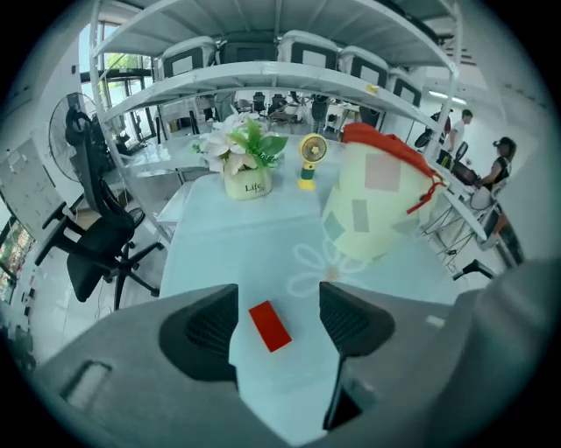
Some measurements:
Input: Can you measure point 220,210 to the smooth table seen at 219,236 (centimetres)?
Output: roughly 7.8 centimetres
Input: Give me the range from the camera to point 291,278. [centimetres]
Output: roughly 19.8 centimetres
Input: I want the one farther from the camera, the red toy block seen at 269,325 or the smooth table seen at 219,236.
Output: the smooth table
